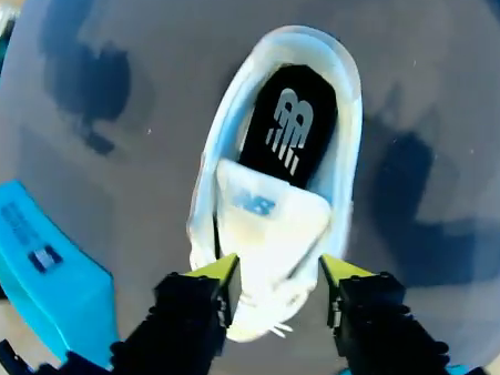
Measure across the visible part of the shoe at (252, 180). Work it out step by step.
Physical size ≈ 8.9 cm
Edge pixels: (199, 170), (351, 199)
Apparent size = sqrt((351 - 199)^2 + (199 - 170)^2) = 155 px
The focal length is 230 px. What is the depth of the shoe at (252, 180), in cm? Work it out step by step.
Distance from the camera = focal length * physical size / apparent size = 230 * 8.9 / 155 = 13.2 cm
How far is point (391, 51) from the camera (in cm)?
19.0
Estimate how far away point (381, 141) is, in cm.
20.7
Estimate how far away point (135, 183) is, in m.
0.234
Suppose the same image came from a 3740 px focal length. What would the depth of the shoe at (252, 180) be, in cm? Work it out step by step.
Distance from the camera = focal length * physical size / apparent size = 3740 * 8.9 / 155 = 214.7 cm
